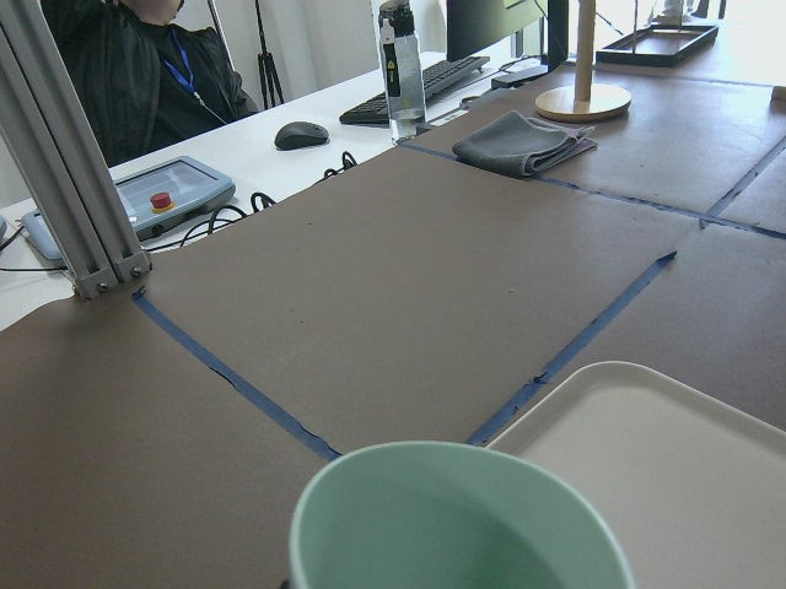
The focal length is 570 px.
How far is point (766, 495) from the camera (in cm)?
28.1
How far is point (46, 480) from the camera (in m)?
0.355
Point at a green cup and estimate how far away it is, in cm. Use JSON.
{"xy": [402, 514], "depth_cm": 17.7}
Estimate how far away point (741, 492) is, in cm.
28.4
